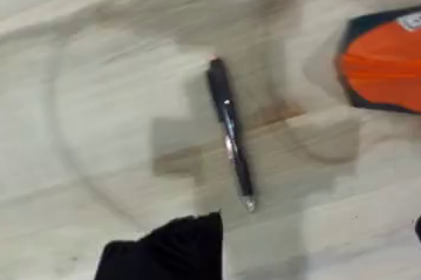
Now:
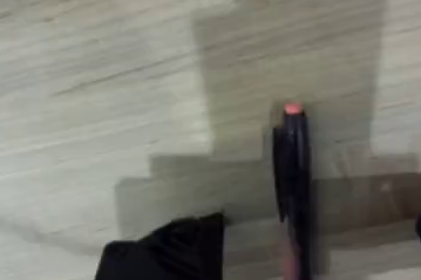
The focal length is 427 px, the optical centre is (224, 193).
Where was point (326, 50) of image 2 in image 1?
[226, 30]
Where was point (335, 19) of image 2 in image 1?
[228, 15]
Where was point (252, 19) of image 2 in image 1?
[189, 19]
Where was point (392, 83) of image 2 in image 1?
[262, 43]
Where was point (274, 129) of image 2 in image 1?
[208, 70]
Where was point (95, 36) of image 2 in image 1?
[119, 34]
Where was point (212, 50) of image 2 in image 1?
[173, 35]
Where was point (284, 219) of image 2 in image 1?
[221, 121]
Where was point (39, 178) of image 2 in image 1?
[94, 109]
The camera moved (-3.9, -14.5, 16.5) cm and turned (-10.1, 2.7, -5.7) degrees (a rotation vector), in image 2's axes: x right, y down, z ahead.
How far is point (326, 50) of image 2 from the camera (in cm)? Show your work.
In image 1: (226, 30)
Lens distortion: small
Without the rotation = (226, 30) rotated by (10.1, -2.7, 5.7) degrees = (227, -63)
Shift in y = -63 − 50 = -113 px
Pixels from centre = -63 − 193 = -256 px
Depth = (focal length × move down − pixels from centre × move ahead) / shift = (427 × (-14.5) − (-256) × 16.5) / (-113) = (-6191.5 − (-4224)) / (-113) = -1967.5 / (-113) = 17.4 cm
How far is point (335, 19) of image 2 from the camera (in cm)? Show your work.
In image 1: (228, 15)
Lens distortion: small
Without the rotation = (228, 15) rotated by (10.1, -2.7, 5.7) degrees = (231, -81)
Shift in x = 231 − 335 = -104 px
Pixels from centre = 231 − 224 = 7 px
Depth = (focal length × move right − pixels from centre × move ahead) / shift = (427 × (-3.9) − 7 × 16.5) / (-104) = (-1665.3 − 115.5) / (-104) = -1780.8 / (-104) = 17.1 cm
